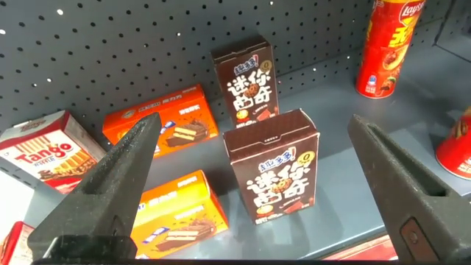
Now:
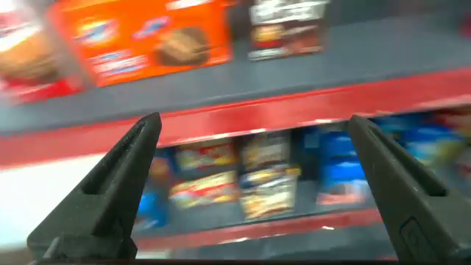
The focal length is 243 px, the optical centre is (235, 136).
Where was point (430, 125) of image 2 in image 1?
hidden
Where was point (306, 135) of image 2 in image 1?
hidden
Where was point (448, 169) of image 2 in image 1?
hidden
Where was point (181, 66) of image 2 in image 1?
[186, 245]
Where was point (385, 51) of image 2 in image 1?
[372, 194]
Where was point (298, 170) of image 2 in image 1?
hidden
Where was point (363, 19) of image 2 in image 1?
[341, 147]
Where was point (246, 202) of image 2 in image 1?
out of view
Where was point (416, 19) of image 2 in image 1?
hidden
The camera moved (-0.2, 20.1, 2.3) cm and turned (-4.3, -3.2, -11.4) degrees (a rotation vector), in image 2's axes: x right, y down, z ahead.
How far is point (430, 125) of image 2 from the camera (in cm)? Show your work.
Match in image 1: hidden, so can't triangulate
Depth ≈ 56.4 cm
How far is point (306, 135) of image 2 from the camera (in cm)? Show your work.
Match in image 1: hidden, so can't triangulate
Depth ≈ 65.9 cm
